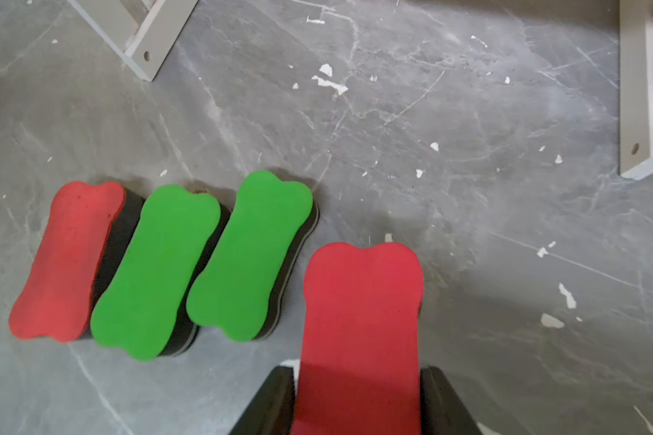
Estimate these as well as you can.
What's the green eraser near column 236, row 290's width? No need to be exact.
4 cm
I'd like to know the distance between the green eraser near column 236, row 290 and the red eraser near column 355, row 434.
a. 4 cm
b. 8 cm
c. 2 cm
b. 8 cm
